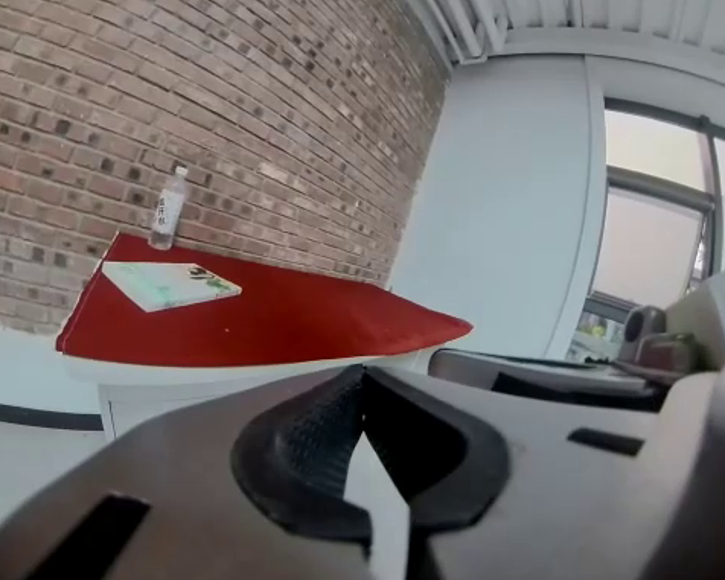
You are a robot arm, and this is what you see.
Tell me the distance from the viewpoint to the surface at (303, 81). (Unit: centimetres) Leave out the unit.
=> 66.8
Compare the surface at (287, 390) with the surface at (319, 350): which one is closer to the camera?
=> surface at (287, 390)
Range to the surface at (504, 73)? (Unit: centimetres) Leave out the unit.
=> 110.6
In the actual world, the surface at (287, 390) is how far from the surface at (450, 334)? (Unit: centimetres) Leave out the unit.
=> 80.3
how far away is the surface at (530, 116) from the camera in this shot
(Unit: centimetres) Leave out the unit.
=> 103.9
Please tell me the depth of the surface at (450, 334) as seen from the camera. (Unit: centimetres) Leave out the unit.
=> 80.2
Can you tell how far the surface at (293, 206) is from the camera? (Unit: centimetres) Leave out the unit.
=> 87.9
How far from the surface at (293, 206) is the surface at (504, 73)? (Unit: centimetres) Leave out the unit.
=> 187.7
